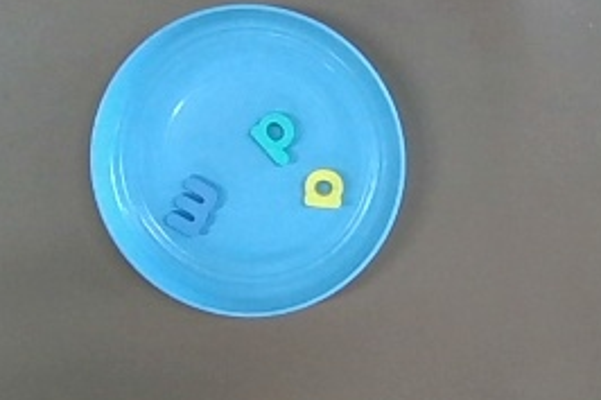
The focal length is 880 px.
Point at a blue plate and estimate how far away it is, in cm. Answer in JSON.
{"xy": [245, 132], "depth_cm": 56.7}
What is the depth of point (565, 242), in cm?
57.7
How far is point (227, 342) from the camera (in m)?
0.59
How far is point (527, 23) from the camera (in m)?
0.56
